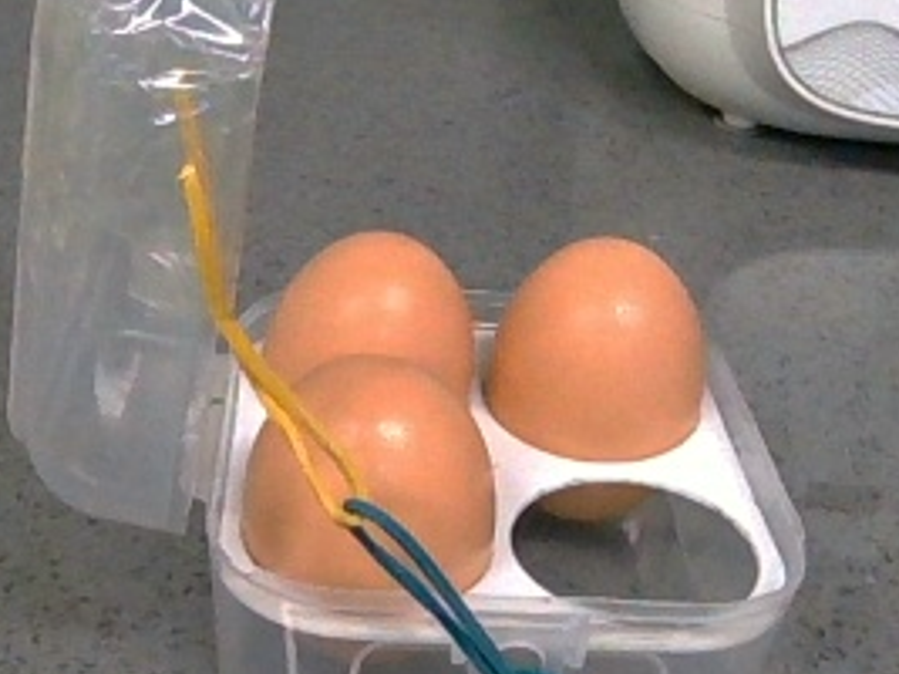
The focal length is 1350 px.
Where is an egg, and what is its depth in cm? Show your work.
Location: (597, 358)
Endpoints: (581, 460), (625, 239)
Size in the image = sqrt((625 - 581)^2 + (460 - 239)^2) = 225 px
True size ≈ 4.5 cm
Distance from the camera = focal length * true size / size in the image = 1350 * 4.5 / 225 = 27.0 cm
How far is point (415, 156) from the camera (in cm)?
46.5
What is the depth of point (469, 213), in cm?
42.6
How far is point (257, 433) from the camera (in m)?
0.236
